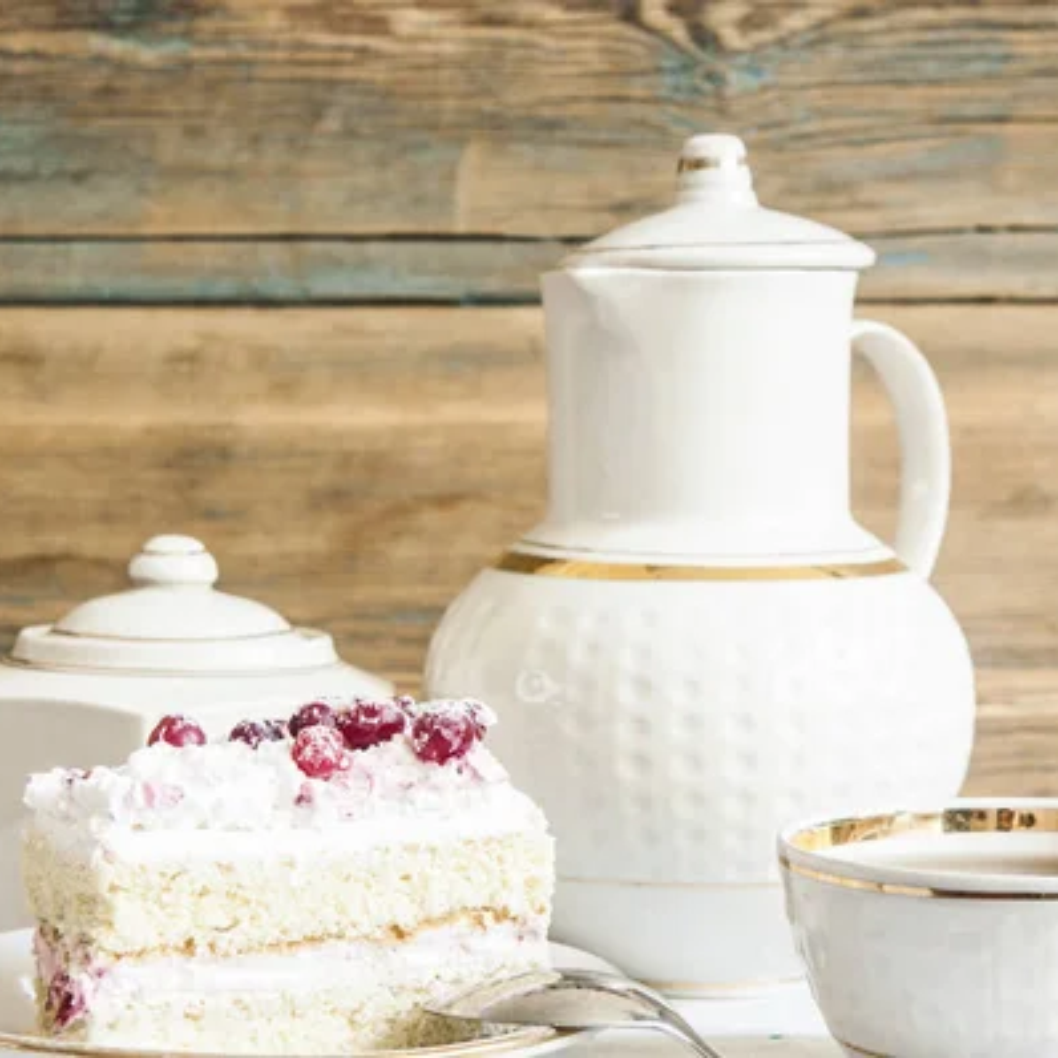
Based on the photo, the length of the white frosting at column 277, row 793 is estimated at 10.1 cm.
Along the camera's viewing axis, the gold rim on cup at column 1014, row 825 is 73.6 cm out.
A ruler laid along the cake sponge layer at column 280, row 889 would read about 10.5 cm.
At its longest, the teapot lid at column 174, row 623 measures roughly 7.3 cm.
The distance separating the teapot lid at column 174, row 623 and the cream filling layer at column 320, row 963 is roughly 14.9 cm.
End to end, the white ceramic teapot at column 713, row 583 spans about 18.9 cm.
